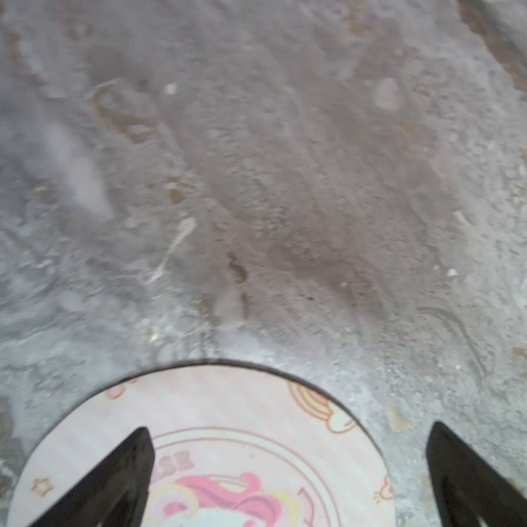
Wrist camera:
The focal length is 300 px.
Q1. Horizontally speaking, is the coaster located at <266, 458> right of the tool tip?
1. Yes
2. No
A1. 2. No

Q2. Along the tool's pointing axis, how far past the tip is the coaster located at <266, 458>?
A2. 2.0 cm

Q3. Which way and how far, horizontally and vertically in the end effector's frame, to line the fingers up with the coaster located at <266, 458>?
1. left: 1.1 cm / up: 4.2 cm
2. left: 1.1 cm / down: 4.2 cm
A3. 2. left: 1.1 cm / down: 4.2 cm

